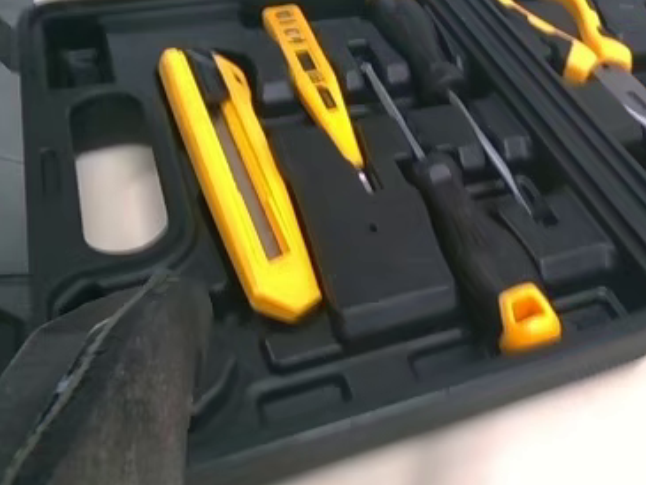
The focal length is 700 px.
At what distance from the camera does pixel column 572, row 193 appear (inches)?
~9.5 in

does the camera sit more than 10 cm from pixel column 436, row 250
yes

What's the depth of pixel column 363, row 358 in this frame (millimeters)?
~210 mm

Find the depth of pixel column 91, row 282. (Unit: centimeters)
~21.0 cm

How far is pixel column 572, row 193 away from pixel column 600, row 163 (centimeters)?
~1.7 cm

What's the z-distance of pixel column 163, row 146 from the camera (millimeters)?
~255 mm

